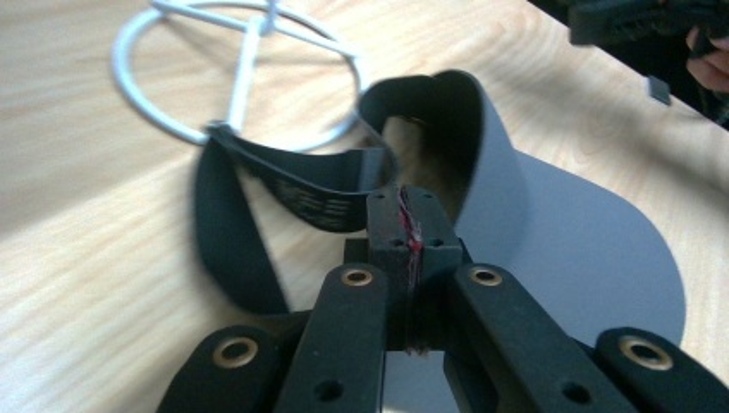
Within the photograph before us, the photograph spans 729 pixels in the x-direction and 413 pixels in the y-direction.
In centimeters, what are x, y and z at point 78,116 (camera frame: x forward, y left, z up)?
(16.6, 12.9, 4.1)

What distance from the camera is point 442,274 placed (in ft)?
0.267

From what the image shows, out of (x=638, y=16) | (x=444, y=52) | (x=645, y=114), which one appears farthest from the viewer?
(x=645, y=114)

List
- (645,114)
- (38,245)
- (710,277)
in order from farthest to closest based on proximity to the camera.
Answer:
(645,114)
(710,277)
(38,245)

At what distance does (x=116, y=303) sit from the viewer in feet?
0.420

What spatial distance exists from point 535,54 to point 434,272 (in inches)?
13.10

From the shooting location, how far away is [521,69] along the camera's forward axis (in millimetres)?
314

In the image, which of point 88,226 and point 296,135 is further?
point 296,135

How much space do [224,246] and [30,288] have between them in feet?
0.204

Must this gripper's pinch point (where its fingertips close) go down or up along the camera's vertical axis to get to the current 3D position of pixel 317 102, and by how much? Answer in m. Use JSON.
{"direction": "up", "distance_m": 0.068}

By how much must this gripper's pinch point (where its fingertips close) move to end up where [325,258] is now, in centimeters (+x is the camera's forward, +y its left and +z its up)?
(4.7, 2.6, -1.5)

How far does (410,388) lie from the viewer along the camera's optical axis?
11.2cm

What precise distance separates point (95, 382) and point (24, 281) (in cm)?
4.4

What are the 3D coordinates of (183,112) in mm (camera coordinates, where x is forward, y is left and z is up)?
(183, 89, 46)

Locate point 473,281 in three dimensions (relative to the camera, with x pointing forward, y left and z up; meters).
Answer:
(0.073, -0.021, -0.015)

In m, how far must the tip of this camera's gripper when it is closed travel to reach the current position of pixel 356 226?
0.054

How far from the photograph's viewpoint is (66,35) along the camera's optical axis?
0.192 metres

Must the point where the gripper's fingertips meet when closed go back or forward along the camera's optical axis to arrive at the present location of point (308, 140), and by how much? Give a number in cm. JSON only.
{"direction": "forward", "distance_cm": 7.9}

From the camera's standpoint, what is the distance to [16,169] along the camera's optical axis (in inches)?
5.70

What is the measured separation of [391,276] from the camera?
82 mm

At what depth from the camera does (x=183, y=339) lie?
12.7 centimetres

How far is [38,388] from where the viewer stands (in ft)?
0.361

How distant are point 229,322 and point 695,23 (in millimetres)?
264

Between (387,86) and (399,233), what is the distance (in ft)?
0.484

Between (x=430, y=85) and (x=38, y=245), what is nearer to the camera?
(x=38, y=245)

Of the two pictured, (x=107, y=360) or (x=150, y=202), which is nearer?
(x=107, y=360)
